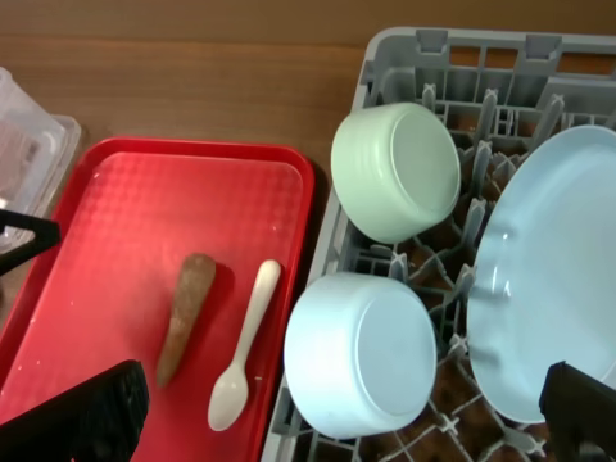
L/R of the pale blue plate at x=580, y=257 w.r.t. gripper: right
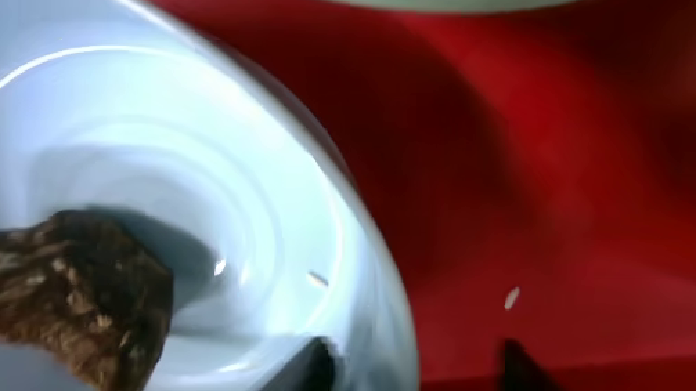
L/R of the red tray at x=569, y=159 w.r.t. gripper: right
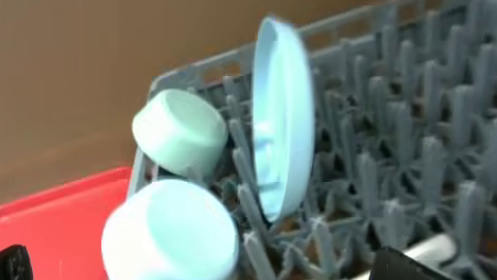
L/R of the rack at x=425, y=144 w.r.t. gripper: right
